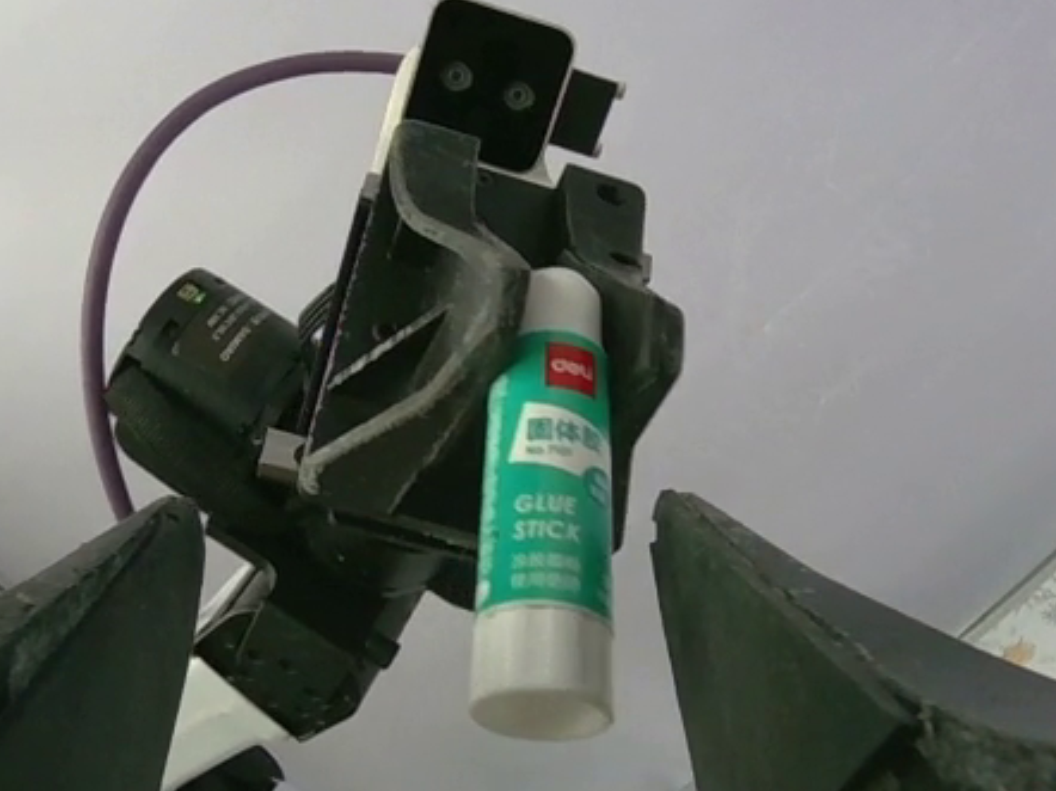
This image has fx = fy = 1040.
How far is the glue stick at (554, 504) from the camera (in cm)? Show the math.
Physical size ≈ 1.9 cm
Edge pixels: (481, 504), (610, 504)
Size in the image = 610 − 481 = 129 px
Distance = focal length × physical size / size in the image = 1040 × 1.9 / 129 = 15.3 cm
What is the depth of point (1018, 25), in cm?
65.2
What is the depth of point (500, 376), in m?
0.169
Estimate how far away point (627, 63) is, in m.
0.674
